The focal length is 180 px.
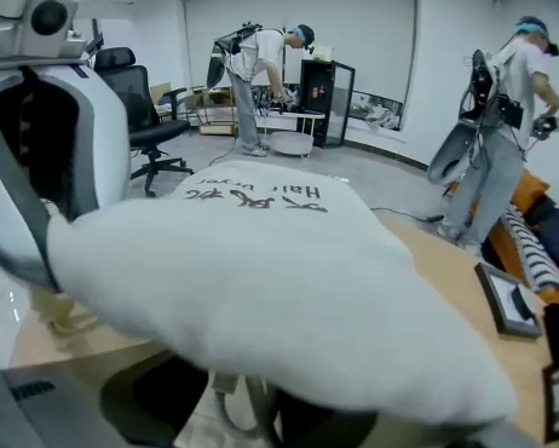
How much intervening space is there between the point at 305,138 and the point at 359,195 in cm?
87.0

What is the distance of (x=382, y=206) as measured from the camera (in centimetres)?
123.4

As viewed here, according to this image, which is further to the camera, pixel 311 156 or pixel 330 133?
pixel 330 133

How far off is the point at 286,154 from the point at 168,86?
106.37 inches

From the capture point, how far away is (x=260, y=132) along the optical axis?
8.912ft

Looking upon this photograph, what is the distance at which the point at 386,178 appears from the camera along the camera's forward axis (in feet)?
5.598

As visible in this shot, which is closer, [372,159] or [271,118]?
[372,159]

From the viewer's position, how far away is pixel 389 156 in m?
2.377

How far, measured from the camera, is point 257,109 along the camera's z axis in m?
2.570

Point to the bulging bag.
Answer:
(275, 264)

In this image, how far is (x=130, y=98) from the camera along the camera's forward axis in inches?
36.29

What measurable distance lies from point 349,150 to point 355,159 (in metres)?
0.359

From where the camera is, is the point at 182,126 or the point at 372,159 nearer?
the point at 182,126

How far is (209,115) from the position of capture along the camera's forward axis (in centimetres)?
267.6

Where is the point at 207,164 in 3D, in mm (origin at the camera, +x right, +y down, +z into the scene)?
(-656, -580, 1596)

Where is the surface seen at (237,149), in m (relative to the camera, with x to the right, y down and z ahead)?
(-0.444, -0.847, 1.959)

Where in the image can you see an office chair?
(136,107)

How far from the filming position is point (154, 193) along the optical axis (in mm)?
1079

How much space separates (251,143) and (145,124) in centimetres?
95.8
